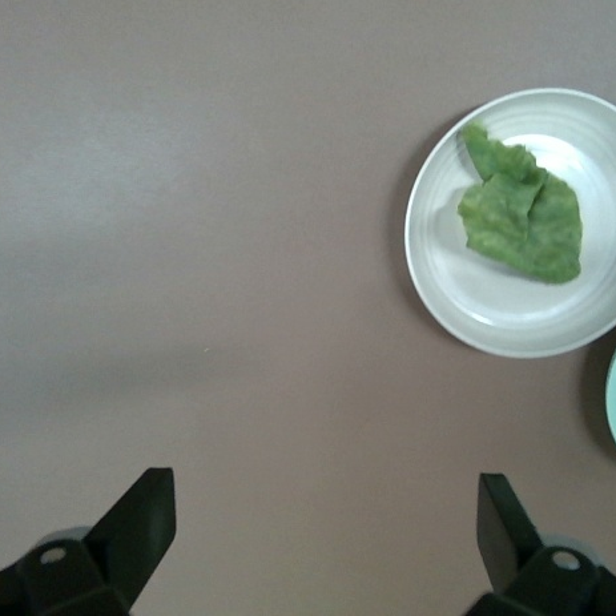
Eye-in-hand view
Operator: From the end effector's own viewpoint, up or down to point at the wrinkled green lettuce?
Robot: Up.
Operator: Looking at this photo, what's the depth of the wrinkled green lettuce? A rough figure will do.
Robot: Approx. 372 mm.
